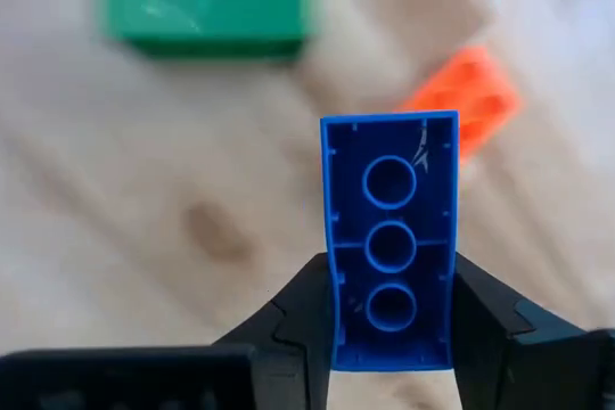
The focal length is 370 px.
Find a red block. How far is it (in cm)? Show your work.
Position in the image: (470, 96)
Opposite edges: (434, 73), (496, 131)
Apparent span = sqrt((496 - 434)^2 + (131 - 73)^2) = 85 px
Real span ≈ 3.6 cm
Distance = focal length * real span / apparent span = 370 * 3.6 / 85 = 15.7 cm
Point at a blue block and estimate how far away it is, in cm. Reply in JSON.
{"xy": [390, 285], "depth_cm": 8.7}
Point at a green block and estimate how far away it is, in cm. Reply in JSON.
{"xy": [208, 26], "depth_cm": 12.4}
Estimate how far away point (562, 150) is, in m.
0.184
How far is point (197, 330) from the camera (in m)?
0.162
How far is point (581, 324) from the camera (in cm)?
20.2
